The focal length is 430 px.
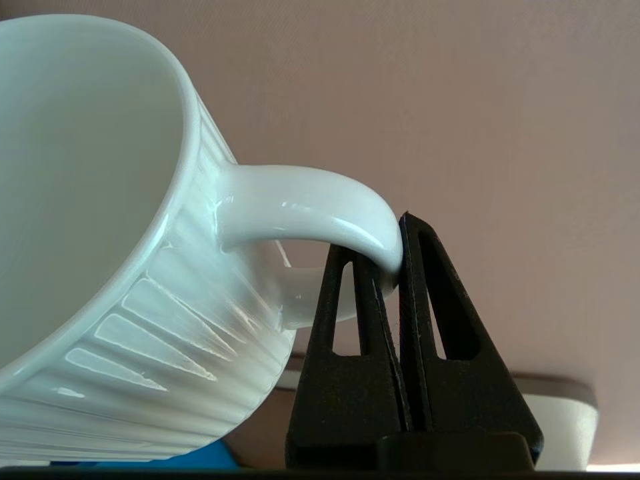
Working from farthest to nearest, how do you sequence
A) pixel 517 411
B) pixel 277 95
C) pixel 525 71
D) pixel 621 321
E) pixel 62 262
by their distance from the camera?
pixel 621 321
pixel 277 95
pixel 525 71
pixel 62 262
pixel 517 411

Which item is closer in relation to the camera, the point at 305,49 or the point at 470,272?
the point at 305,49

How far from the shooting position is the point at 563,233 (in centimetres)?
26.8

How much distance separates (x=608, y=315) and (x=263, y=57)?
0.310 m

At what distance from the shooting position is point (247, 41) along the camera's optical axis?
0.236 m

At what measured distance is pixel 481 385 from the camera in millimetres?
76

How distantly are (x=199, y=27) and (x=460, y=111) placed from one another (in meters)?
0.149

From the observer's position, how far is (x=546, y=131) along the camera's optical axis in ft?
0.729

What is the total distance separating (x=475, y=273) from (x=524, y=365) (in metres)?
0.149

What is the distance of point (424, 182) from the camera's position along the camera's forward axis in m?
0.272

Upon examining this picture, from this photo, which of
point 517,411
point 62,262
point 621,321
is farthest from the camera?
point 621,321

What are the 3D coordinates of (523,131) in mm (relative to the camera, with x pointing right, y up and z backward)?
(112, 60, -226)

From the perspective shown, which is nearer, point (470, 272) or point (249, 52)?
point (249, 52)

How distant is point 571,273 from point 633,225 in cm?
5.7

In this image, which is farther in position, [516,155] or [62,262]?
[516,155]

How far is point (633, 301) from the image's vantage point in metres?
0.295

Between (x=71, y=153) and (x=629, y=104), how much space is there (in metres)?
0.238

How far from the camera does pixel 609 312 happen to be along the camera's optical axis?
0.312 m

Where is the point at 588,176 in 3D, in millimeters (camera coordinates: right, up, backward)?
(154, 37, -234)

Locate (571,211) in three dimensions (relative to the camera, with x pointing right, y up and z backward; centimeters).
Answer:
(15.7, 1.8, -25.4)

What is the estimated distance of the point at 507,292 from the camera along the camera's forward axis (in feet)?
1.078

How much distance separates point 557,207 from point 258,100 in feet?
0.641

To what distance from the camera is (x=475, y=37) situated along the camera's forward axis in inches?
7.82
